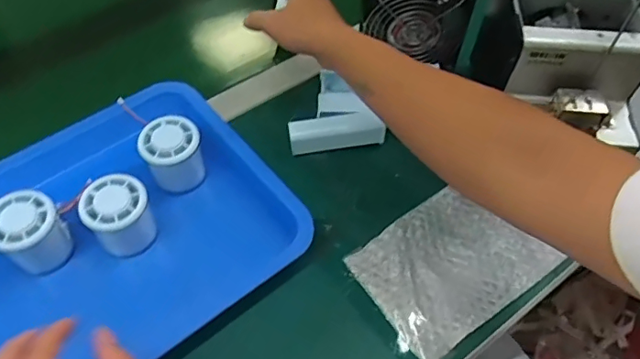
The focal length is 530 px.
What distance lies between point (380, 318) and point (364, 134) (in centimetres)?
19.4

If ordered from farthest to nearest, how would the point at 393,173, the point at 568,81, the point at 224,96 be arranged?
the point at 224,96
the point at 393,173
the point at 568,81

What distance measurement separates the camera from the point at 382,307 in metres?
0.479

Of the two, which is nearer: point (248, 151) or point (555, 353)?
point (248, 151)

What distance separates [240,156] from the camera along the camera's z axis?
53.6cm

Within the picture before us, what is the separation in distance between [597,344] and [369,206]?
88.2 cm

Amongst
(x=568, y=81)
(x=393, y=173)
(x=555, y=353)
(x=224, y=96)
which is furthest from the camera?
(x=555, y=353)

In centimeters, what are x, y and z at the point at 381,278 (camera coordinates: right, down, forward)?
(5.8, 9.3, 49.2)

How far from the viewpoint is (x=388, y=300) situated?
0.480 metres

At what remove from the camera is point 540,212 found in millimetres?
390

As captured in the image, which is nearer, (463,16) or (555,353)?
(463,16)

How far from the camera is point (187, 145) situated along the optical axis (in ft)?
1.659

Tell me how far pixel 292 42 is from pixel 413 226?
0.220 meters

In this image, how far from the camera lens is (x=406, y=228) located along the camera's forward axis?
0.512 m

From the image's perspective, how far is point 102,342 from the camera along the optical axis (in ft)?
1.181

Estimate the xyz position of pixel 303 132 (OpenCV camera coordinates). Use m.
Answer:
(-0.018, -0.050, 0.555)

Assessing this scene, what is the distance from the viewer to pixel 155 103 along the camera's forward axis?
1.881 ft

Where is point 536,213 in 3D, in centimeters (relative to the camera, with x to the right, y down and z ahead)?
(16.1, 2.6, 39.2)

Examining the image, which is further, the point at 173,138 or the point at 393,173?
the point at 393,173

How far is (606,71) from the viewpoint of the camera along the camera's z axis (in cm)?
48.3

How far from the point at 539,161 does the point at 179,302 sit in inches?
14.31

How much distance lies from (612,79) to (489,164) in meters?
0.173

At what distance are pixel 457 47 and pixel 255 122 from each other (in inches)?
9.89
